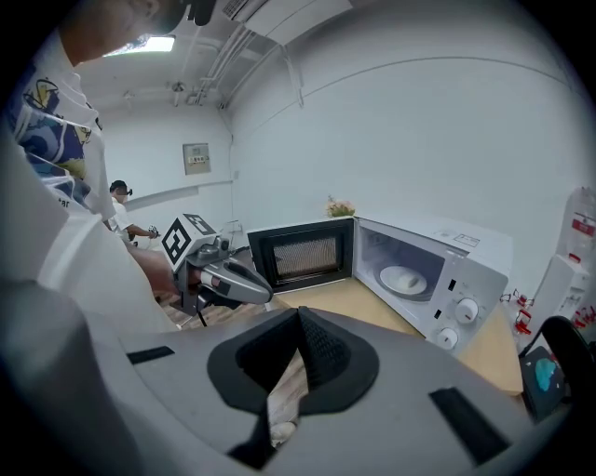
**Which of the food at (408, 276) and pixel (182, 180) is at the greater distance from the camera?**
Pixel (182, 180)

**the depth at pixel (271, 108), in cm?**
Roughly 151.2 cm

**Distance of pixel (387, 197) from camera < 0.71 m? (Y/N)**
N

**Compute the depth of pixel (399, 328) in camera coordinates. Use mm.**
Roughly 295 mm

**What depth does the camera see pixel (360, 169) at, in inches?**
Roughly 42.0 in

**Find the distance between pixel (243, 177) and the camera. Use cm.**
Roughly 235.6 cm

